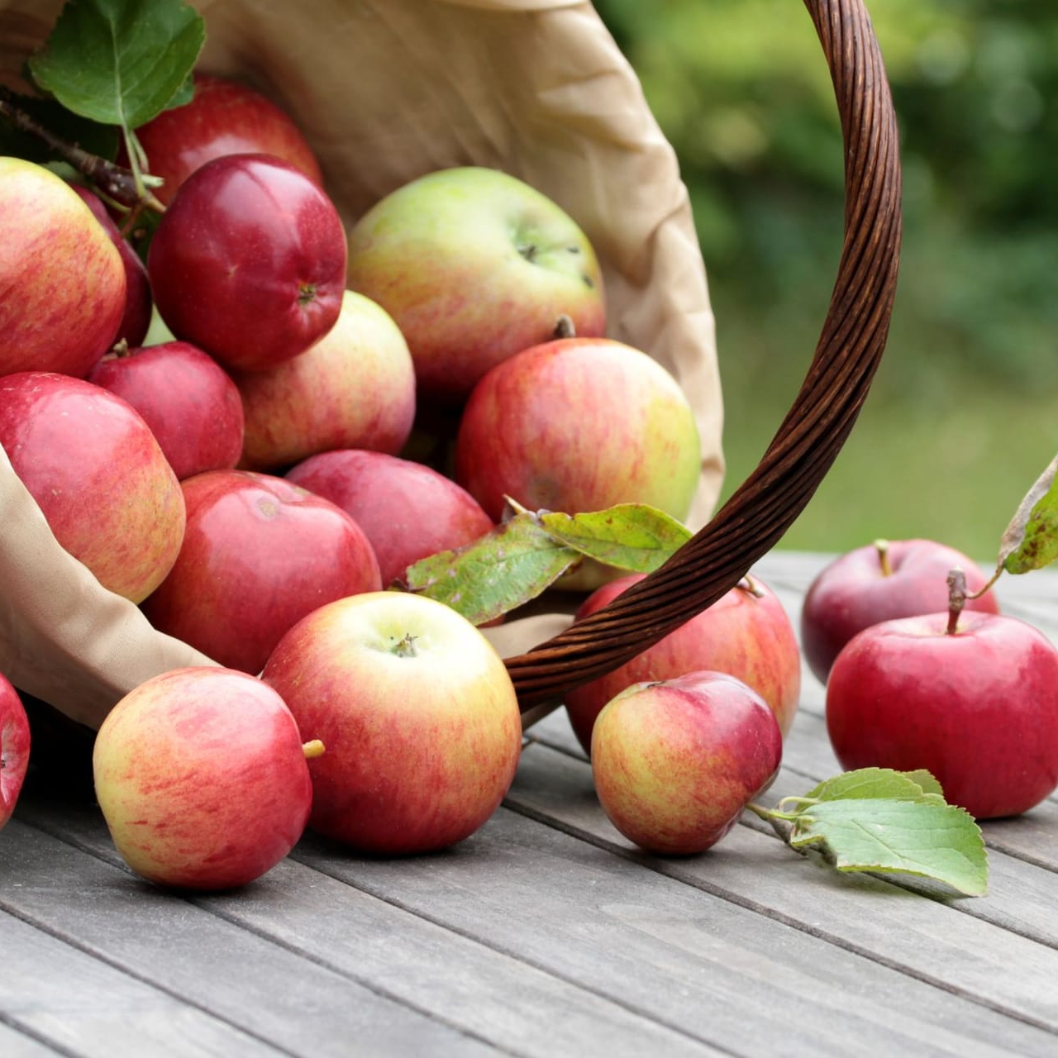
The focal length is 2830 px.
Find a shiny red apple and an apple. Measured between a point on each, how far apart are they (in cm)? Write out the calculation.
Shiny red apple: pixel (255, 565), depth ≈ 83.2 cm
Apple: pixel (398, 722), depth ≈ 78.5 cm
Gap across the image ≈ 6.3 cm
Depth gap = 83.2 - 78.5 = 4.7 cm
Distance = √(gap across the image² + depth gap²) = √(6.3² + 4.7²) = 7.9 cm
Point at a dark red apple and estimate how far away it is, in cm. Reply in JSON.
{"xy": [957, 707], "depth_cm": 84.2}
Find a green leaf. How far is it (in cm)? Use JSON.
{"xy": [897, 838], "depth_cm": 78.2}
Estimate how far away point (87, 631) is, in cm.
78.1
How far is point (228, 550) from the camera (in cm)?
83.2
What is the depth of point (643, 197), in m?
1.023
